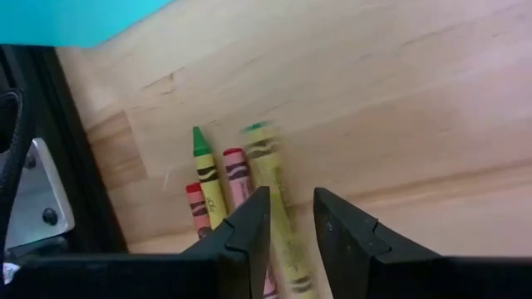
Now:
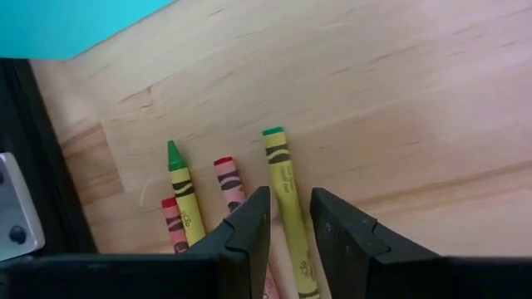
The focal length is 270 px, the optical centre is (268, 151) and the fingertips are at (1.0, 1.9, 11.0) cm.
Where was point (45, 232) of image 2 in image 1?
[74, 214]
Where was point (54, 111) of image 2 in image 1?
[80, 98]
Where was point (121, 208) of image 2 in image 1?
[145, 193]
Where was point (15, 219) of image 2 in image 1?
[47, 202]
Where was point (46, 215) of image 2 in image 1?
[75, 199]
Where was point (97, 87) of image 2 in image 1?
[120, 75]
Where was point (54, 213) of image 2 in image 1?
[82, 197]
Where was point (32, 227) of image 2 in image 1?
[63, 209]
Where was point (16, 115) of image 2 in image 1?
[45, 102]
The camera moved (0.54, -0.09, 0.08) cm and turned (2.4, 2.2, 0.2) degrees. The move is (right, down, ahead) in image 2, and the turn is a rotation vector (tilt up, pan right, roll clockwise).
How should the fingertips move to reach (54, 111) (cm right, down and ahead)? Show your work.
Same point in image 1: (80, 98)
Lens distortion: small, but the shift is too small to rely on once the turn is undone
Depth by eye: about 14.5 cm
Right of the camera: about -11.7 cm
Down from the camera: about -2.2 cm
Offset = (right, down, depth) - fingertips = (-11.7, -2.2, 14.5) - (1.0, 1.9, 11.0) = (-12.7, -4.1, 3.5) cm
Is that point where the fingertips would close? no
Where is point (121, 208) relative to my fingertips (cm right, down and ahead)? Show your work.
Same point in image 1: (145, 193)
Lens distortion: small, but the shift is too small to rely on once the turn is undone
Depth by eye: about 14.0 cm
Right of the camera = (x - centre x) * depth / focal length = (121 - 268) * 14.0 / 270 = -7.6 cm
Down from the camera = (y - centre y) * depth / focal length = (208 - 151) * 14.0 / 270 = 3.0 cm
Offset = (right, down, depth) - fingertips = (-7.6, 3.0, 14.0) - (1.0, 1.9, 11.0) = (-8.6, 1.1, 3.0) cm
Is that point where the fingertips would close? no
